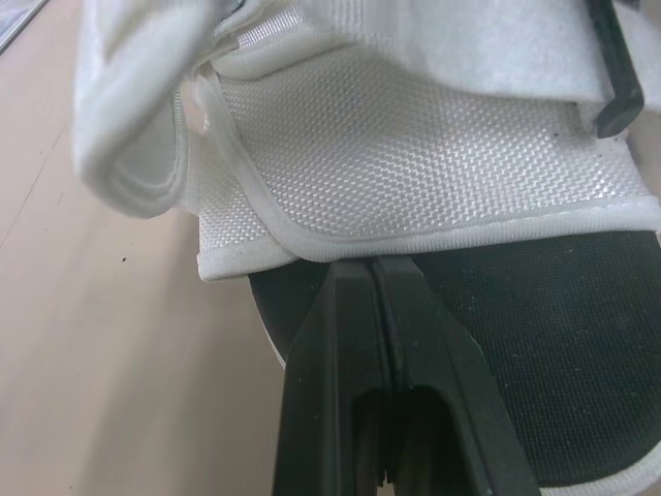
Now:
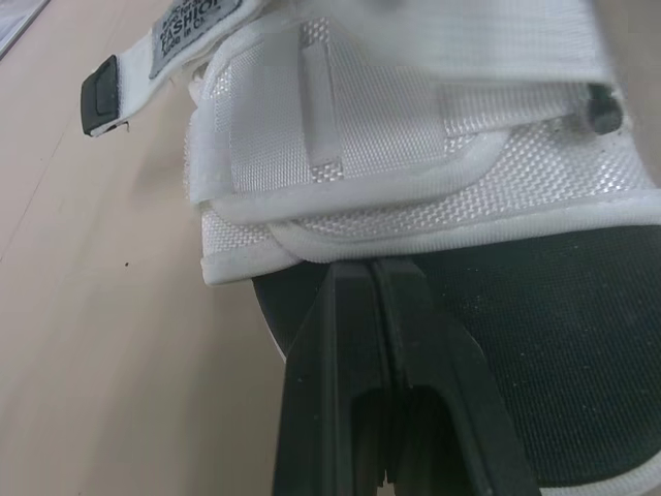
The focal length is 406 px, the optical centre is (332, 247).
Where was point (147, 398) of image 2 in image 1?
[143, 392]
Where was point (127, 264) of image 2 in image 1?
[124, 259]
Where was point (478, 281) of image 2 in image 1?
[471, 280]
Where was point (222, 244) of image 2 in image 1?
[221, 240]
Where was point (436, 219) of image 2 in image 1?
[432, 221]
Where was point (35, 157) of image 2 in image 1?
[34, 152]
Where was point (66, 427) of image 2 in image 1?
[62, 420]
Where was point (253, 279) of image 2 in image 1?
[249, 276]
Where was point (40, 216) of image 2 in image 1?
[39, 211]
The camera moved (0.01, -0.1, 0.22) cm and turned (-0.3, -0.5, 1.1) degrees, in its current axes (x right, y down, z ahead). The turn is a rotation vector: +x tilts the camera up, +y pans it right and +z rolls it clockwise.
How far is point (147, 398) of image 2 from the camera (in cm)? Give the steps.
Same point in image 1: (143, 392)
Lens distortion: small
With the camera's turn undone = (143, 392) rotated by (0.3, 0.5, -1.1) degrees = (150, 393)
Disparity in y = 393 - 398 = -5 px, too small to triangulate
Depth by eye ≈ 12.5 cm
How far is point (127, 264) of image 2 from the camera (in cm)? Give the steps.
Same point in image 1: (124, 259)
Lens distortion: small
With the camera's turn undone = (124, 259) rotated by (0.3, 0.5, -1.1) degrees = (129, 261)
Disparity in y = 261 - 264 = -3 px, too small to triangulate
Depth by eye ≈ 16.2 cm
